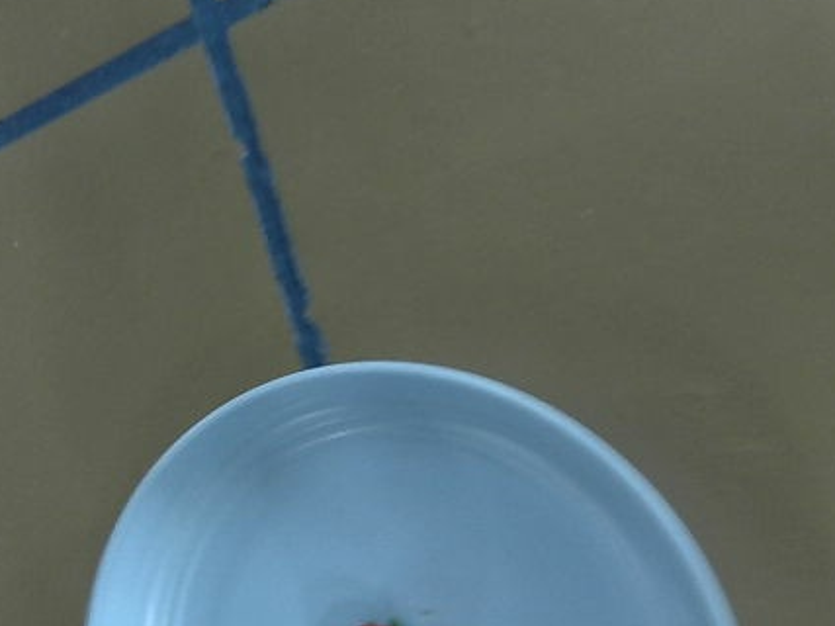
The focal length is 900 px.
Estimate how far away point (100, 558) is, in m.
0.315
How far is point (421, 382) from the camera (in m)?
0.251
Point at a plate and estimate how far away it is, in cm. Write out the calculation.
Position in the image: (425, 497)
Endpoints: (94, 588), (718, 588)
Span in the image = 718 - 94 = 624 px
Physical span: about 18.4 cm
Distance = focal length * physical span / span in the image = 900 * 18.4 / 624 = 26.5 cm
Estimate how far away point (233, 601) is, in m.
0.294
